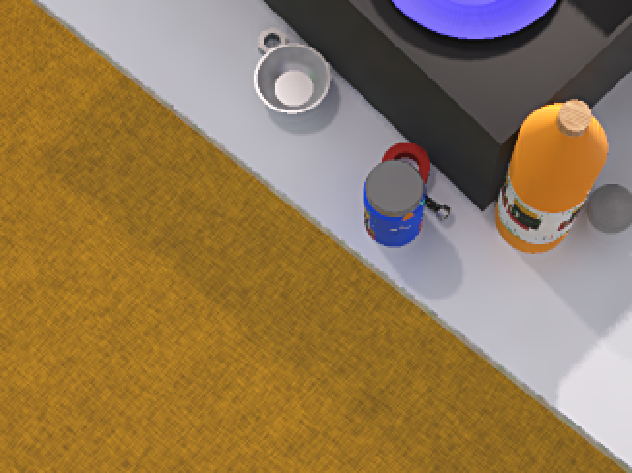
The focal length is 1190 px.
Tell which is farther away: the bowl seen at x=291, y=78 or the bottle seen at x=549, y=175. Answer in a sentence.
When the bowl seen at x=291, y=78 and the bottle seen at x=549, y=175 are compared by camera distance, the farther is the bowl.

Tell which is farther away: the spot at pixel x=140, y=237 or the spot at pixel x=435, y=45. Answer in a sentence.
When the spot at pixel x=140, y=237 and the spot at pixel x=435, y=45 are compared by camera distance, the farther is the spot at pixel x=140, y=237.

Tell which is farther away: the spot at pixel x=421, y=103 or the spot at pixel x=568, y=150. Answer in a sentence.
When the spot at pixel x=421, y=103 and the spot at pixel x=568, y=150 are compared by camera distance, the farther is the spot at pixel x=421, y=103.

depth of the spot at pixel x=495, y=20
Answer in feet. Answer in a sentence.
The estimated depth of the spot at pixel x=495, y=20 from the camera is 4.6 feet.

